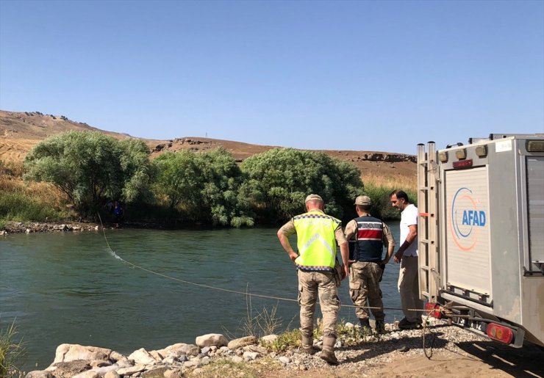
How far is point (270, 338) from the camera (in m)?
7.64
